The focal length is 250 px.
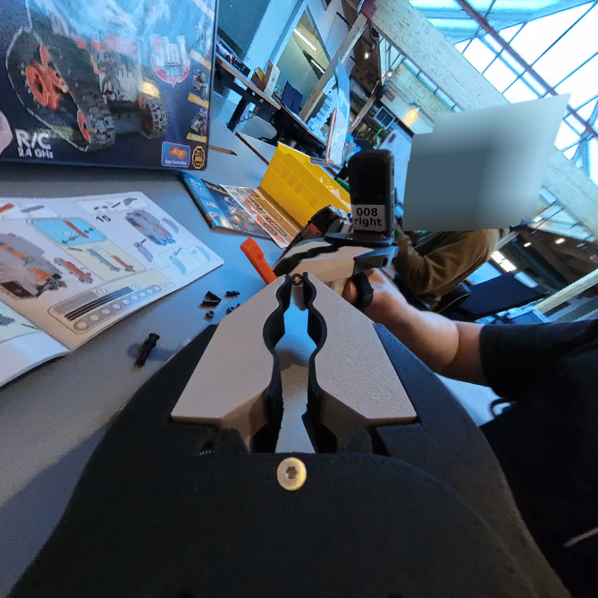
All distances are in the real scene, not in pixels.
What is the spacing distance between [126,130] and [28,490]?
0.302 meters

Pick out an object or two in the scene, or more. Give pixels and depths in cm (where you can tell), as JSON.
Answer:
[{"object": "grey table", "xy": [64, 420], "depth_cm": 13.1}, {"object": "toy box", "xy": [97, 81], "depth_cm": 21.9}, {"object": "orange beam", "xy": [257, 258], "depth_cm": 15.4}, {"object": "small grey pin", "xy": [297, 291]}]

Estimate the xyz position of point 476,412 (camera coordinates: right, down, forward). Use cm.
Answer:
(141.3, 90.4, 199.8)

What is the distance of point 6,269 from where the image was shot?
0.502 feet

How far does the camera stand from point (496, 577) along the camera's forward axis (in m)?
0.038

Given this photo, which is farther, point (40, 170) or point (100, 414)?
point (40, 170)

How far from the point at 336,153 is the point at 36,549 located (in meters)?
1.567

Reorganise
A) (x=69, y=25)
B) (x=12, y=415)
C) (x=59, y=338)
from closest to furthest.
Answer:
(x=12, y=415) < (x=59, y=338) < (x=69, y=25)

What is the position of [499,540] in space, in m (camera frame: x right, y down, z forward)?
(0.036, 0.043, 0.045)

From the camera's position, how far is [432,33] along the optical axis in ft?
15.265

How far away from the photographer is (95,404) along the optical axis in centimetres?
14.3

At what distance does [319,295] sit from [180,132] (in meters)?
0.341

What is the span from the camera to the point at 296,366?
26.8 centimetres

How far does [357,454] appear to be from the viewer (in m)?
0.053

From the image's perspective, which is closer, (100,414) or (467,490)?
(467,490)

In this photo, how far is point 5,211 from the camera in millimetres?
176

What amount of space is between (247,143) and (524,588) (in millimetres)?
1012

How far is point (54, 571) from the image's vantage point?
0.137 ft
